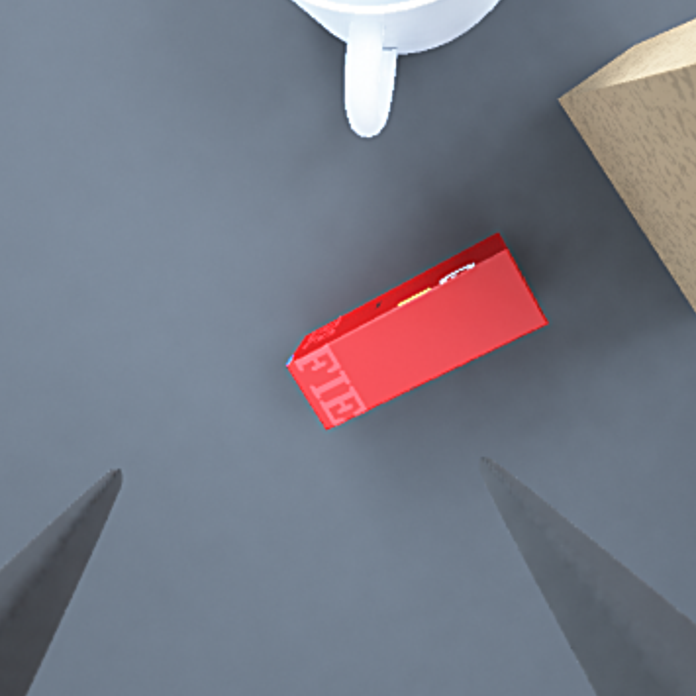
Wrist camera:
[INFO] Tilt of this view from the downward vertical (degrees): 20
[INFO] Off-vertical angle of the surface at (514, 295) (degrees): 90
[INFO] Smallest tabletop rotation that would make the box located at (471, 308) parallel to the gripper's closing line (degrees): 30
